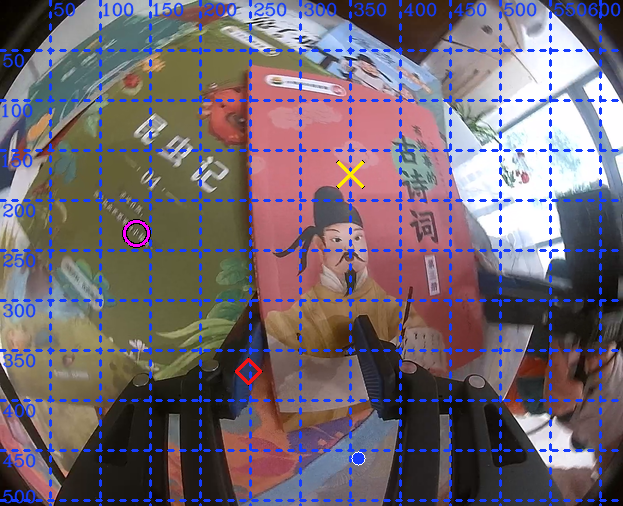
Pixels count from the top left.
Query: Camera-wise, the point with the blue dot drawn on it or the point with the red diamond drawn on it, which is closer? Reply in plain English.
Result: In the comparison between the point with the blue dot drawn on it and the point with the red diamond drawn on it, the closer to the camera is the point with the red diamond drawn on it.
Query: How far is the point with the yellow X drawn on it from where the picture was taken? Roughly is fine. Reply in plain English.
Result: From where the picture was taken, the point with the yellow X drawn on it is about 13cm away.
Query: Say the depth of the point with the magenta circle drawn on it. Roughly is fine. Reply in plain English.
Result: As far as I can tell, the point with the magenta circle drawn on it is 9cm from the camera.
